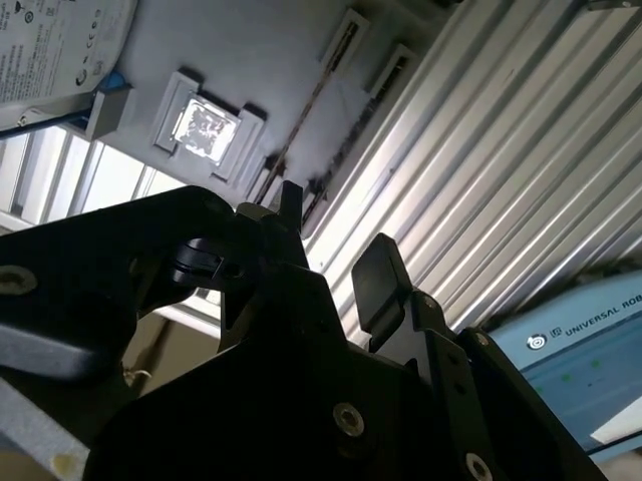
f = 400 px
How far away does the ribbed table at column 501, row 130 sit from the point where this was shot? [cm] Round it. The ribbed table at column 501, row 130 sits about 29 cm away.
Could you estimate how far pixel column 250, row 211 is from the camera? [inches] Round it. It's roughly 5 in from the lens.
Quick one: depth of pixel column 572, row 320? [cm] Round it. It's roughly 33 cm from the lens.
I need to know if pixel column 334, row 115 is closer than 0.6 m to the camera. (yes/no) yes
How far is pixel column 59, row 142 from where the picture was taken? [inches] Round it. Its depth is about 11 in.
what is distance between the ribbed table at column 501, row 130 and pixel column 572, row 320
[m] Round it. Looks like 0.17 m.
